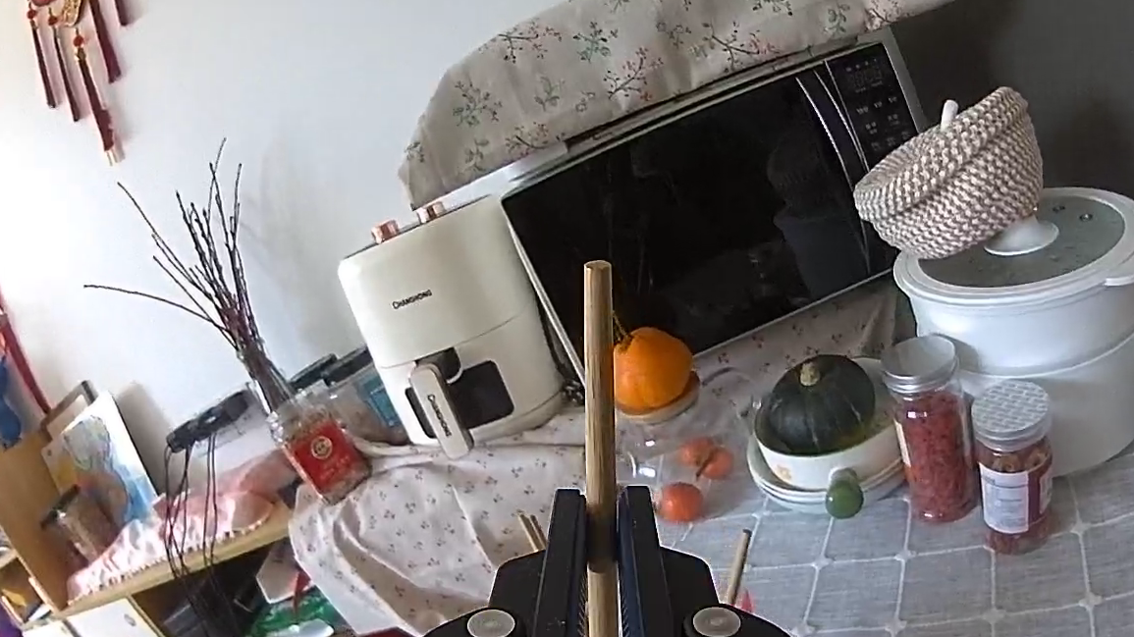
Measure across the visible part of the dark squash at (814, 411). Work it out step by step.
Real span ≈ 8.7 cm
Edges: (813, 356), (816, 455)
Span in the image = √((816 - 813)² + (455 - 356)²) = 99 px
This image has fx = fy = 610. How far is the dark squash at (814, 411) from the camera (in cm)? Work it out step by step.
Distance from the camera = focal length · real span / span in the image = 610 · 8.7 / 99 = 53.6 cm
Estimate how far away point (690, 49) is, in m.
0.531
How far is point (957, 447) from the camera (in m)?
0.398
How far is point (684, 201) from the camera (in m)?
0.600
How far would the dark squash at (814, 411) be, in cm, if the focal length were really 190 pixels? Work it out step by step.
Distance from the camera = focal length · real span / span in the image = 190 · 8.7 / 99 = 16.7 cm
